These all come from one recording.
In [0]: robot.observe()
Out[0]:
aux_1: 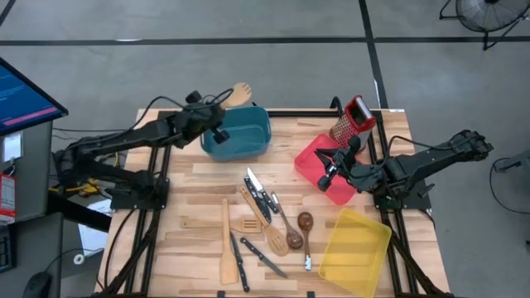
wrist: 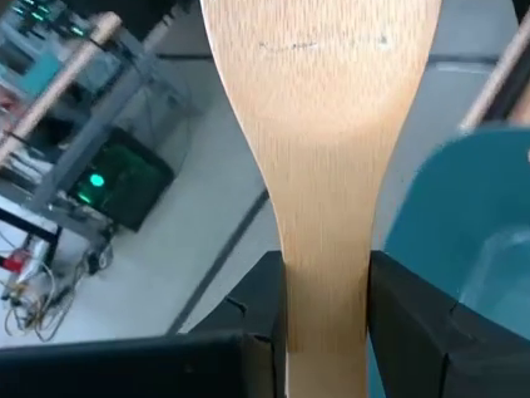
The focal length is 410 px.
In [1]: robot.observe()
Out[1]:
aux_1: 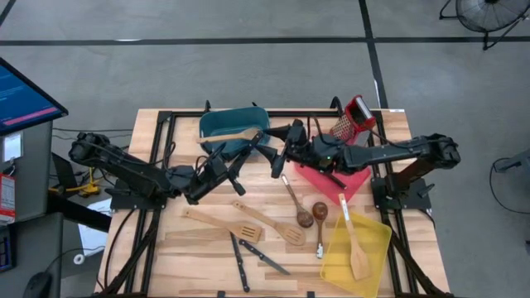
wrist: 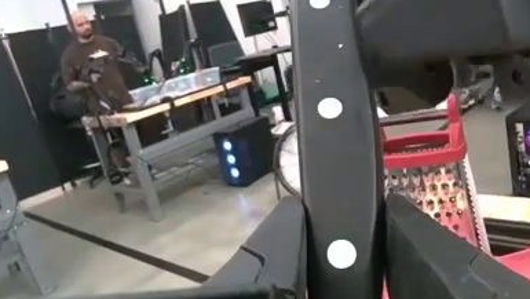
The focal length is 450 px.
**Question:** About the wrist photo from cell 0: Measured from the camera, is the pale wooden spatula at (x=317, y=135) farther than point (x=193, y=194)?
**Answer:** no

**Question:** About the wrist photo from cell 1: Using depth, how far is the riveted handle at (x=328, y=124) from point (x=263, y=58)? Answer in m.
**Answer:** 4.34

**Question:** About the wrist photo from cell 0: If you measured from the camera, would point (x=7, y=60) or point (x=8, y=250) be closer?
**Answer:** point (x=7, y=60)

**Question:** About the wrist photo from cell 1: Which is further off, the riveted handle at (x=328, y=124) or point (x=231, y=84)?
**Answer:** point (x=231, y=84)

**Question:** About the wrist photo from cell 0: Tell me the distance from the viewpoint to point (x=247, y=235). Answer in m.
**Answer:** 1.99

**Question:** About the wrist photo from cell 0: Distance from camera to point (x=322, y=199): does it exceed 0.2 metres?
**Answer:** no

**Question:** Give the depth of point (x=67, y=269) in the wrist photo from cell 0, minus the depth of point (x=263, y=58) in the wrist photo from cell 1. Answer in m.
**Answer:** -1.35

